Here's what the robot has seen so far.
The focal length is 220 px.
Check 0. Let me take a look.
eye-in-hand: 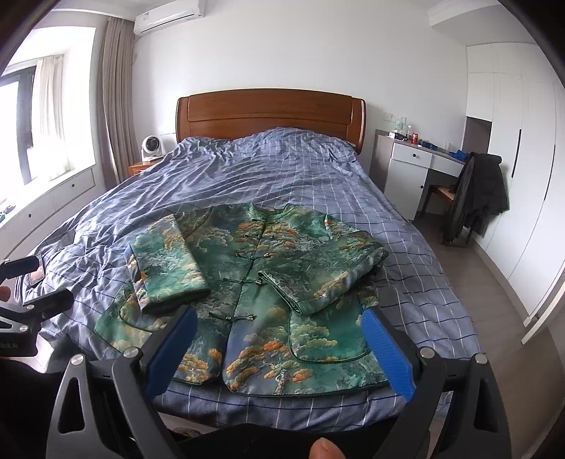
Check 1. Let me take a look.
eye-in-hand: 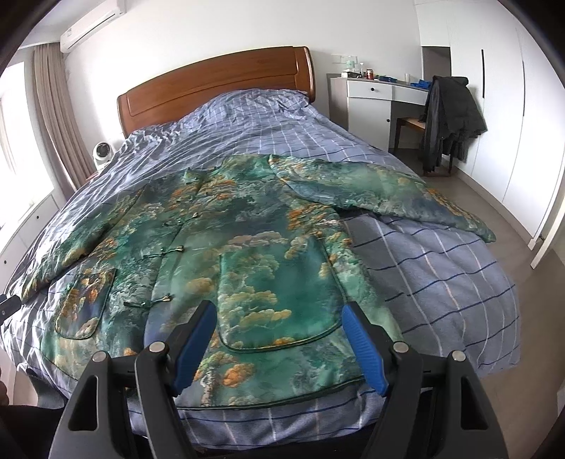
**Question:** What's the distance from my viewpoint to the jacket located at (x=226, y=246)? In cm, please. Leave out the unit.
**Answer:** 29

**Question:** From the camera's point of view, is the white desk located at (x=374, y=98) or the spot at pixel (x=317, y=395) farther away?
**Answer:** white desk located at (x=374, y=98)

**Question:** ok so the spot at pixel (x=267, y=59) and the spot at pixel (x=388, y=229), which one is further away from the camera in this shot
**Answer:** spot at pixel (x=267, y=59)

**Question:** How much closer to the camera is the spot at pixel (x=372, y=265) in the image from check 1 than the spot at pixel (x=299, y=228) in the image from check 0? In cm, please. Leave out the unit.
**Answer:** 35

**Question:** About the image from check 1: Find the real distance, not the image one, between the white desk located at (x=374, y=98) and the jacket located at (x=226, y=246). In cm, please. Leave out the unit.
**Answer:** 175

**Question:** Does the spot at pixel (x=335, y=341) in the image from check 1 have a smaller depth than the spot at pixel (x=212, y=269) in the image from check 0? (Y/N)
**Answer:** Y

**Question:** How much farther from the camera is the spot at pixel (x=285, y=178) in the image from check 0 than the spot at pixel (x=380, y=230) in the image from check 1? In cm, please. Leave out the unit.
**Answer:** 78

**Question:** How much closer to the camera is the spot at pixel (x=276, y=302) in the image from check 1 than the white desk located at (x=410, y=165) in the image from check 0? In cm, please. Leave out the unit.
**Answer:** 131

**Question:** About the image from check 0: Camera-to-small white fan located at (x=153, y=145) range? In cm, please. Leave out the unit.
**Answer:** 189

